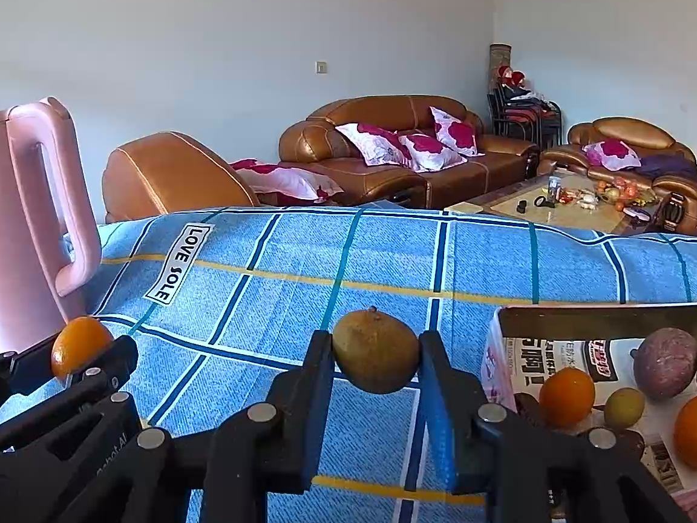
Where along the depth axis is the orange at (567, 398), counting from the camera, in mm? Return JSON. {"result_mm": 176}
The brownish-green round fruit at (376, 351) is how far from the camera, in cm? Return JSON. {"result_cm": 10.8}
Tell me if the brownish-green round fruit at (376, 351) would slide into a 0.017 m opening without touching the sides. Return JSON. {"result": false}
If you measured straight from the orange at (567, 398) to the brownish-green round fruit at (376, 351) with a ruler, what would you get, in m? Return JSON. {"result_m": 0.140}
